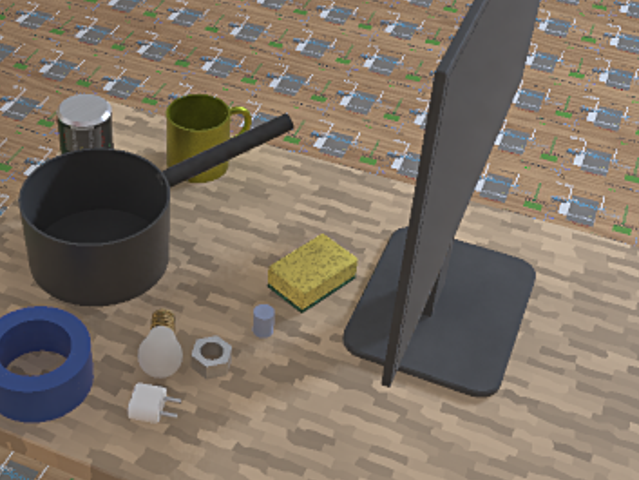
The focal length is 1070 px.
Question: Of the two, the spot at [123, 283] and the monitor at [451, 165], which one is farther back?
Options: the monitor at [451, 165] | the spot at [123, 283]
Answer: the spot at [123, 283]

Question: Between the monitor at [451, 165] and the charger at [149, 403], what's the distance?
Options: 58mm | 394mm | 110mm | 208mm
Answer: 394mm

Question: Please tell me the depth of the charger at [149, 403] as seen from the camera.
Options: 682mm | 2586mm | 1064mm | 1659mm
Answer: 1064mm

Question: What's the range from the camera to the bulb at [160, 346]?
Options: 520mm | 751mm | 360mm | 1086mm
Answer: 1086mm

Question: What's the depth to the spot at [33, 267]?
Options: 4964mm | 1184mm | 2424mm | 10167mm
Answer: 1184mm

